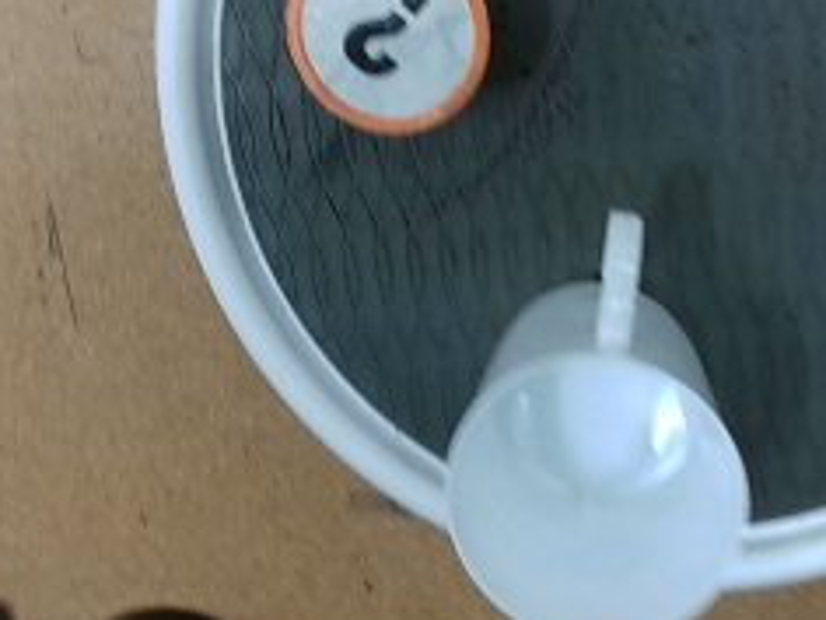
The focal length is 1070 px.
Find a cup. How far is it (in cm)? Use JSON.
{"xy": [600, 485], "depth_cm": 32.1}
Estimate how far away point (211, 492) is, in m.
0.549
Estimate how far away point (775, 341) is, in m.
0.331
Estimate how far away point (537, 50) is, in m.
0.315
